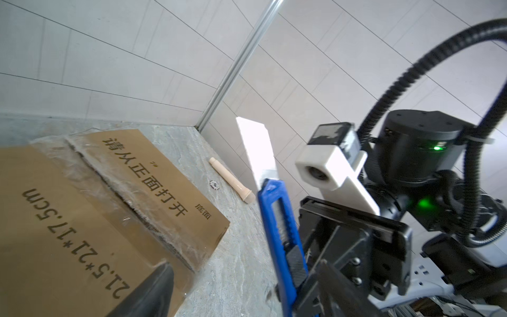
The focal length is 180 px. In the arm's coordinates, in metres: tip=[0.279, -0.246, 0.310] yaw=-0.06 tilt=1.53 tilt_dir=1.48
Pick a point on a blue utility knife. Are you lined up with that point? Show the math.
Blue utility knife: pixel (280, 228)
Going straight down, the gripper lands: below the image
Gap right in the image ≈ 0.027 m
Gap up in the image ≈ 0.035 m
Image right, in the arm's axes = (cos(yaw), sin(yaw)) = (cos(-0.06), sin(-0.06)) = (0.998, -0.060)
Image up, in the arm's axes = (-sin(yaw), cos(yaw)) = (0.060, 0.998)
Move = gap right × image right + gap up × image up = 0.027 × (0.998, -0.060) + 0.035 × (0.060, 0.998) = (0.029, 0.033) m
Target = tip + move = (0.279, -0.246) + (0.029, 0.033) = (0.308, -0.213) m
Length of the move = √(0.029² + 0.033²) = 0.044 m
Lined up (within 0.02 m)? 0.044 ≥ 0.02, so no
